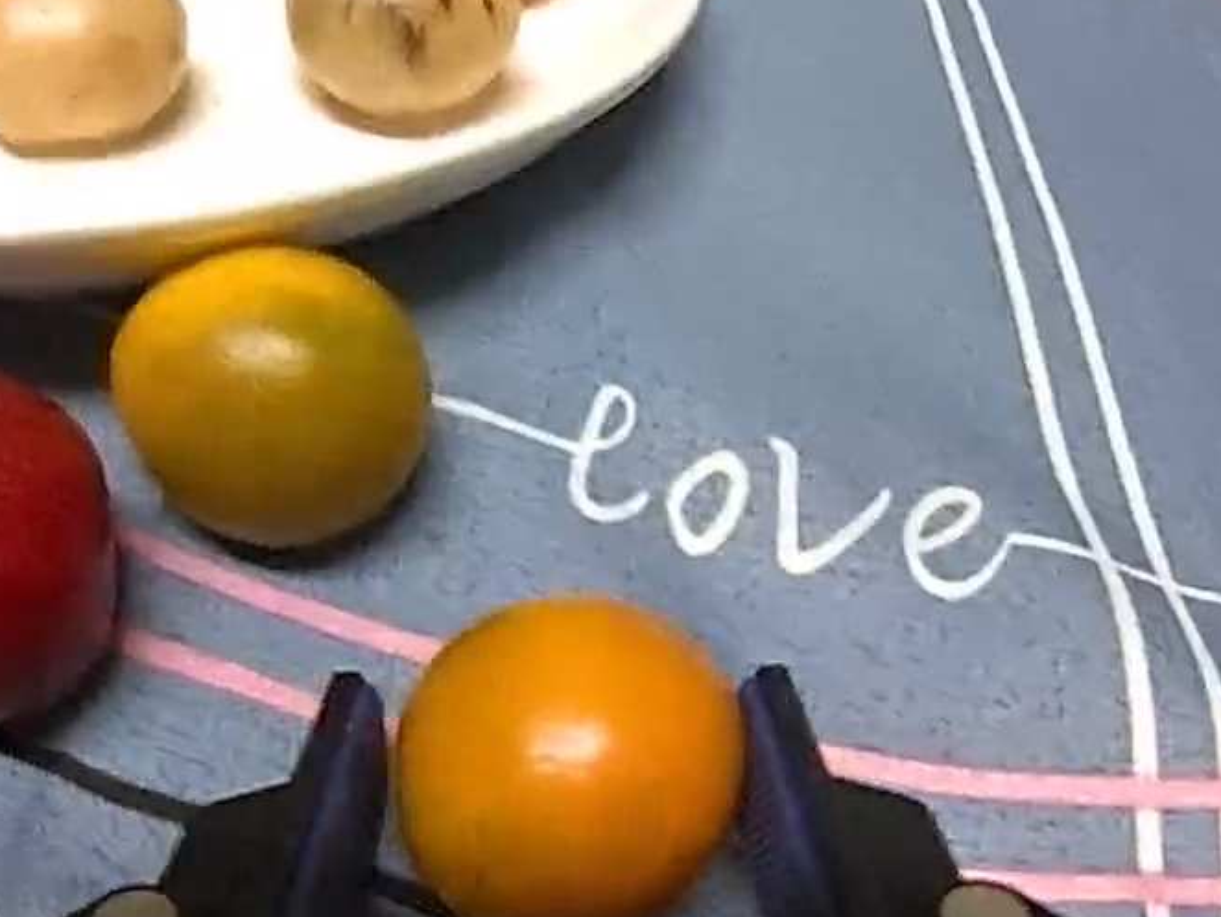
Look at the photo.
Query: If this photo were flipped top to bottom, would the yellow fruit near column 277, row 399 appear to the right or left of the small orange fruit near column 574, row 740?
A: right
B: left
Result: B
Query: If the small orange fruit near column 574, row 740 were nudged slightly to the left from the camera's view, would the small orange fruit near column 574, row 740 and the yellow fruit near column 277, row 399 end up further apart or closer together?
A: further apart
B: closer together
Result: B
